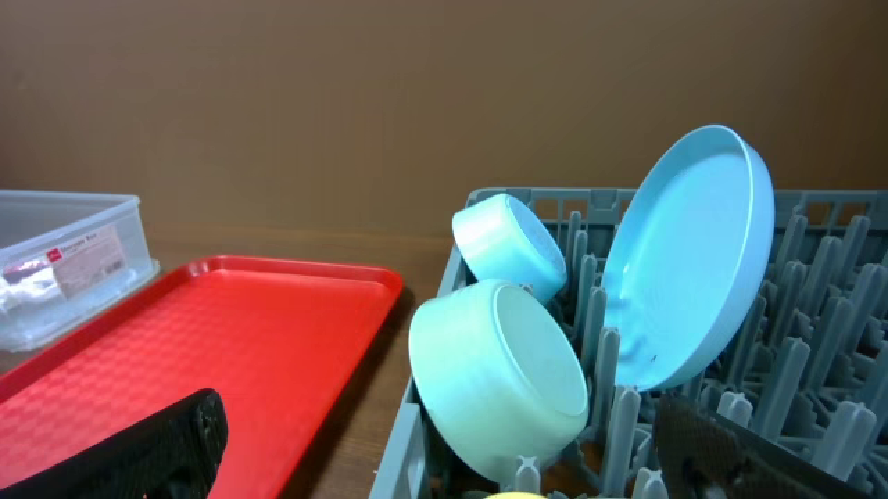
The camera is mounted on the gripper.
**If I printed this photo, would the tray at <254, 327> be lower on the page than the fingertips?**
No.

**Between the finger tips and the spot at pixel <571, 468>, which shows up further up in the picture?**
The finger tips are further up in the picture.

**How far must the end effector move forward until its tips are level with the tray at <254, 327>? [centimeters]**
I'd say 31.1 cm.

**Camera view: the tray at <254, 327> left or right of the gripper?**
It's left for the tray at <254, 327>.

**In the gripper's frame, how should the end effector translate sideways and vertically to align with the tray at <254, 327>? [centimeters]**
Shift 19.1 cm to the left and 19.4 cm down.

